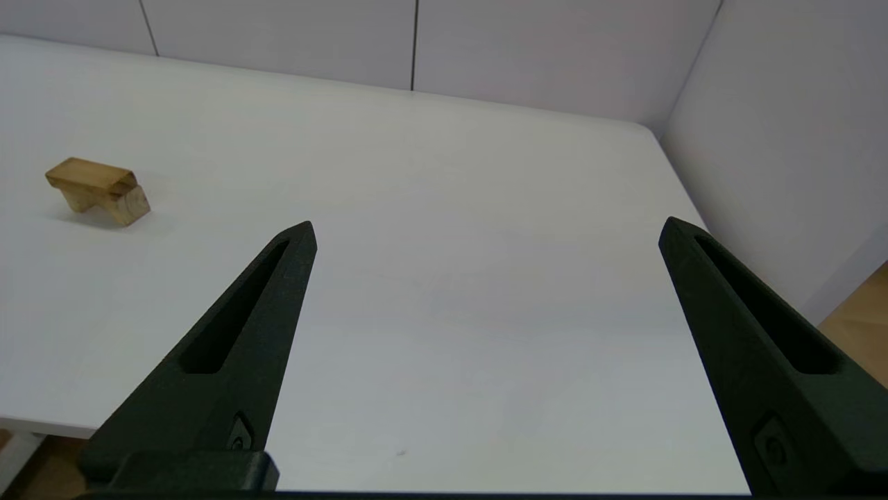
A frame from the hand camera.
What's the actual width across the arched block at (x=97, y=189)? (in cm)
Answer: 3.7cm.
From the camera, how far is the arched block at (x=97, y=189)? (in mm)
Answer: 366mm.
